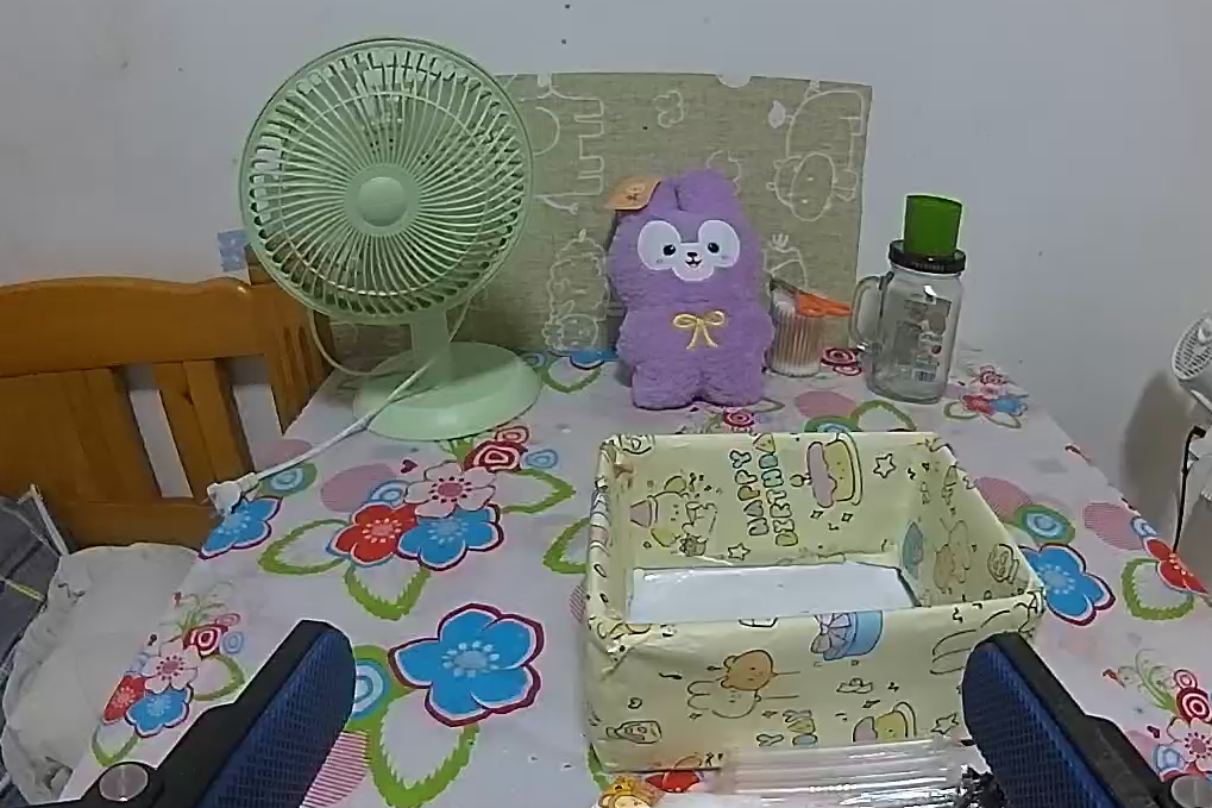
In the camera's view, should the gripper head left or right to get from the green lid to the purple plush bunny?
Left.
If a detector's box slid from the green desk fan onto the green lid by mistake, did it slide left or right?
Right.
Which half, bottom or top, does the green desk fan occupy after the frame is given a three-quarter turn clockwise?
Bottom.
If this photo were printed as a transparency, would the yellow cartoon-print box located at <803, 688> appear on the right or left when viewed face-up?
Right.
